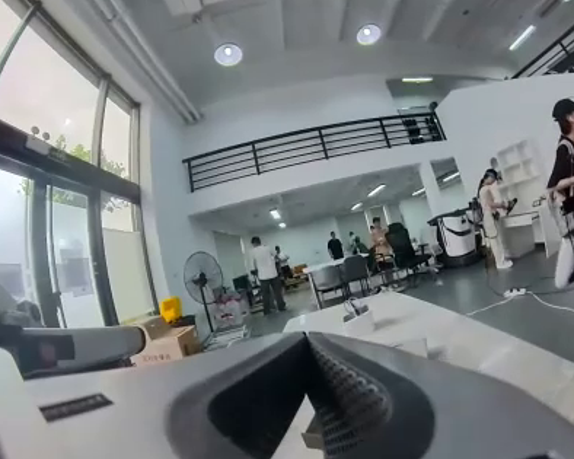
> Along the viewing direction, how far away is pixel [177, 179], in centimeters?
Roughly 415.8 centimeters.
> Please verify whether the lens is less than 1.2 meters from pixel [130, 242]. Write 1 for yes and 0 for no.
0
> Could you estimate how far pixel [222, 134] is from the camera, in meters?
Close to 4.735 meters.
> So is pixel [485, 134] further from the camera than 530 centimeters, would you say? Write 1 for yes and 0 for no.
0
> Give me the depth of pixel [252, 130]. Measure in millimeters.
Depth: 4691 millimeters.
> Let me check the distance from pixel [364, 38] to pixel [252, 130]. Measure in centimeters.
Looks like 310.2 centimeters.
